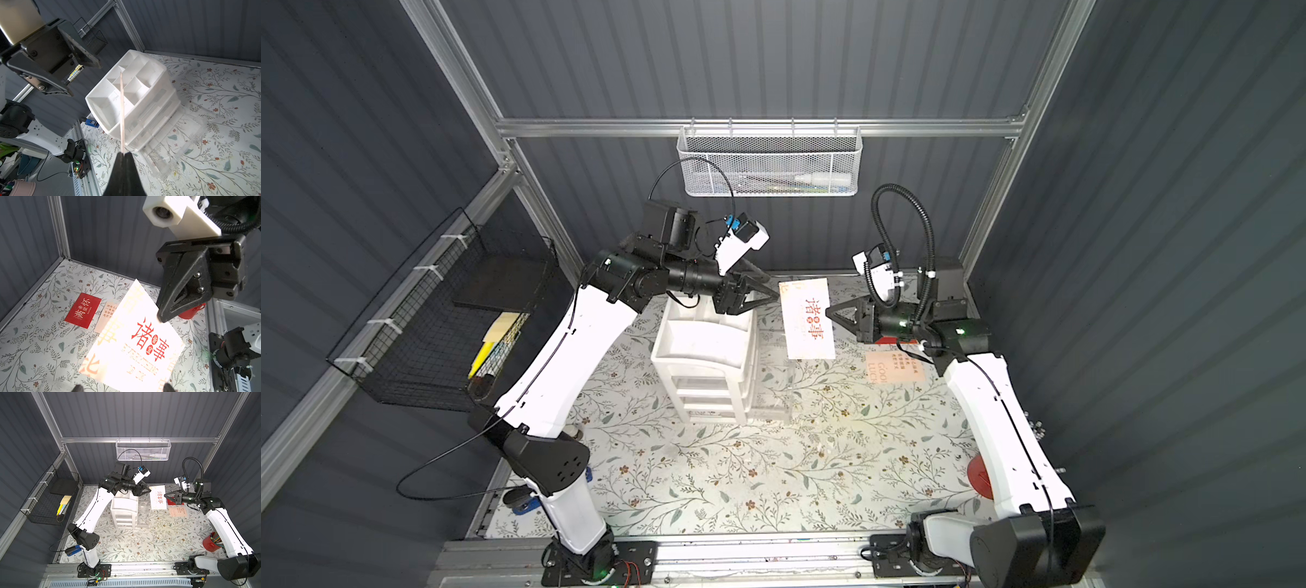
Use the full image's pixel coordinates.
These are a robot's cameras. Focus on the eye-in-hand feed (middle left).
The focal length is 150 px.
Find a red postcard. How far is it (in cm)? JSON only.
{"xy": [82, 310], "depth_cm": 58.9}
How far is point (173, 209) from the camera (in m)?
0.127
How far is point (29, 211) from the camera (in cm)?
52.3
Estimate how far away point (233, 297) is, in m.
0.173
